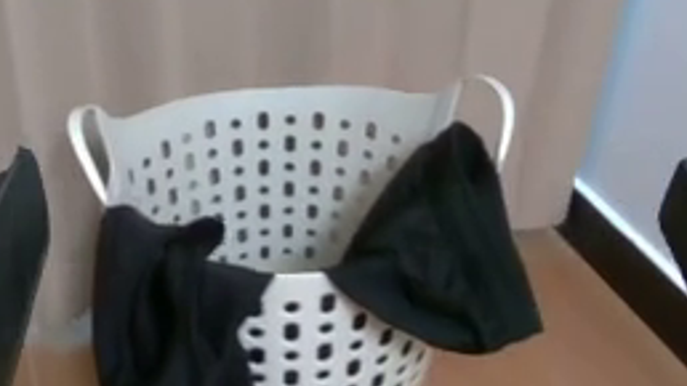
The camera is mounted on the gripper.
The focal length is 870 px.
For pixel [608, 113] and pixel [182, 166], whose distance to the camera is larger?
pixel [608, 113]
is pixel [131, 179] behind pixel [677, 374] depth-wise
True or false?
False
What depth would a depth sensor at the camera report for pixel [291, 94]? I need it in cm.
110.2
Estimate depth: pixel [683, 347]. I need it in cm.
118.8
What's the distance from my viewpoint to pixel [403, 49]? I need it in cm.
111.2
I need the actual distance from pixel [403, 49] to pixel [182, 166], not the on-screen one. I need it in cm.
31.3
